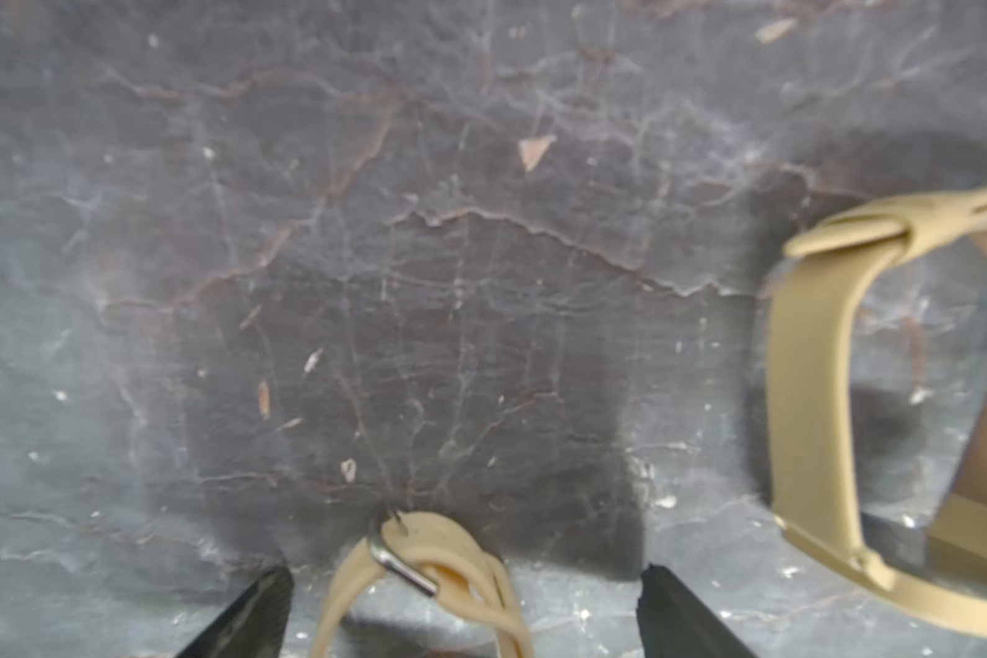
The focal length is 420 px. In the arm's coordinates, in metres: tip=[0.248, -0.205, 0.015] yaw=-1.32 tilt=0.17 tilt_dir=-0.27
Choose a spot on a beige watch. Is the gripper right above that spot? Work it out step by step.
Beige watch: at (329, 618)
Where the gripper would land: (460, 579)
Error right in the picture ≈ -0.027 m
Error up in the picture ≈ 0.006 m (measured in the arm's xy plane; from this camera angle, the point appears below the landing spot)
Picture right, in the arm's axes = (cos(yaw), sin(yaw)) = (cos(-1.32), sin(-1.32)) = (0.248, -0.969)
Picture up, in the arm's axes = (-sin(yaw), cos(yaw)) = (0.969, 0.248)
Move = error right × picture right + error up × picture up = -0.027 × (0.248, -0.969) + 0.006 × (0.969, 0.248) = (-0.001, 0.028) m
New position = tip + move = (0.248, -0.205) + (-0.001, 0.028) = (0.247, -0.177) m
Length of the move = √((-0.001)² + 0.028²) = 0.028 m
Lined up (within 0.02 m)? 0.028 ≥ 0.02, so no
